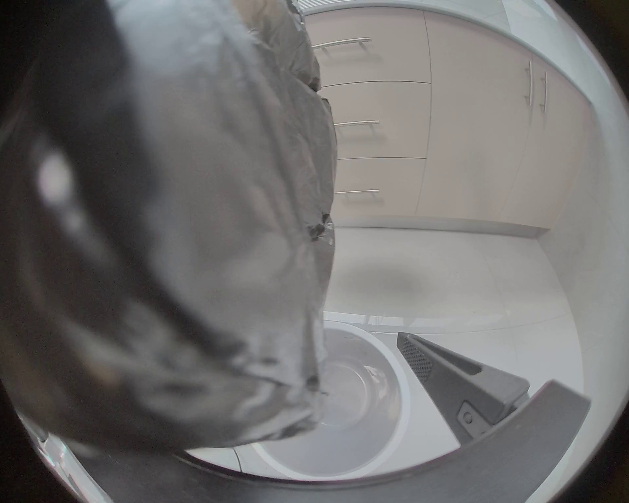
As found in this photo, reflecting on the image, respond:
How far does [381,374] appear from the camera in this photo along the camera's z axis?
0.763 ft
